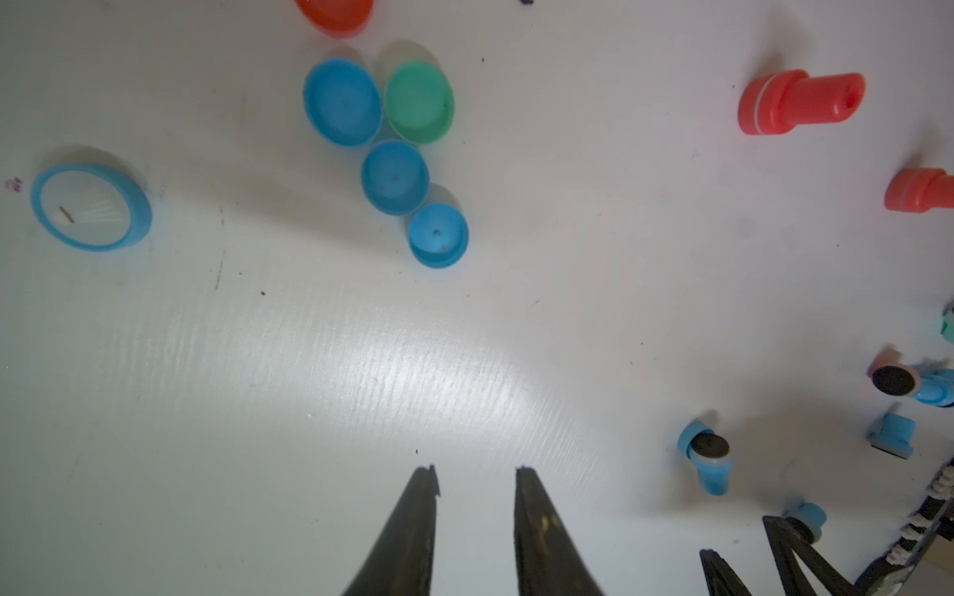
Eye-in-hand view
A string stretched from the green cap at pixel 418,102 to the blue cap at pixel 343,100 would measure 27 mm.
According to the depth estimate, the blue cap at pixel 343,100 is 120 mm from the camera.
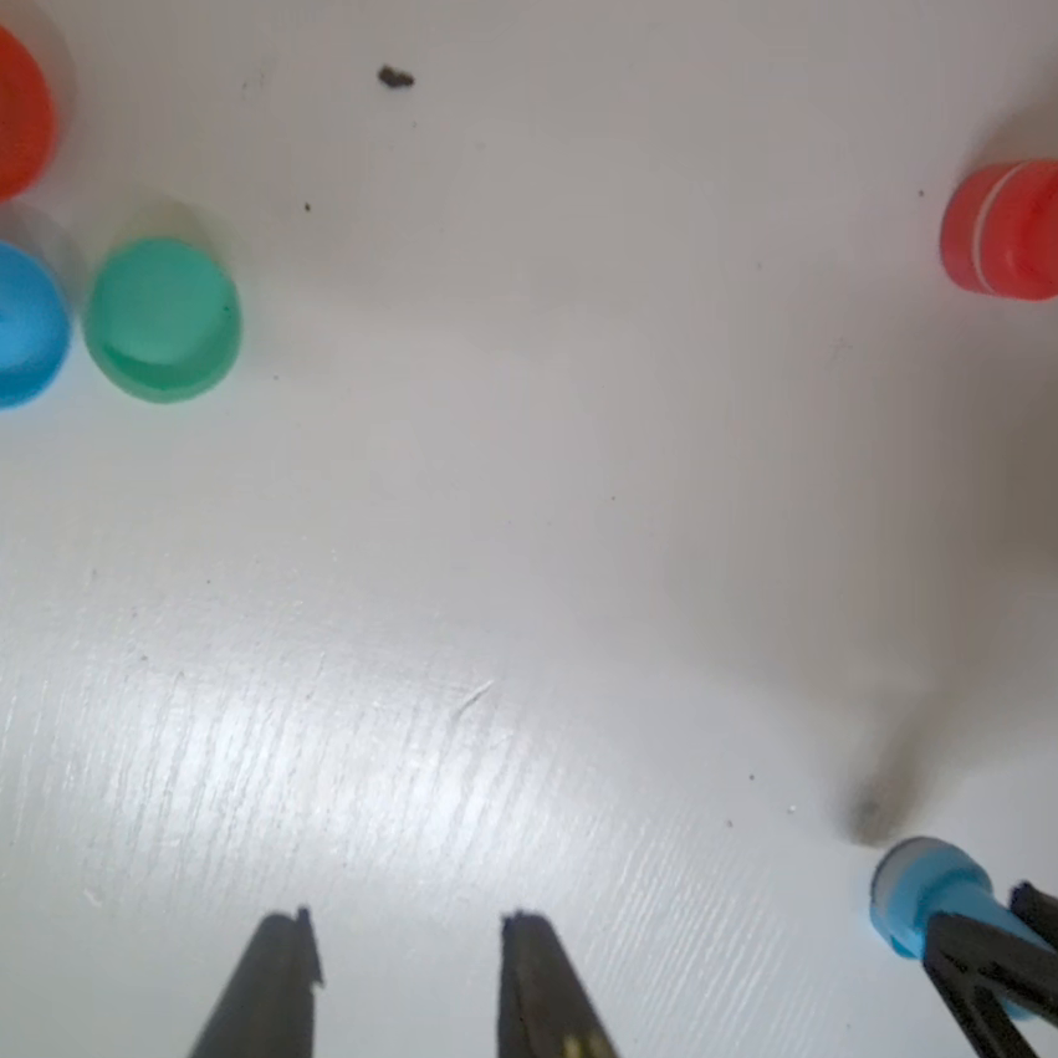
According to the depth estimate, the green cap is 146 mm from the camera.
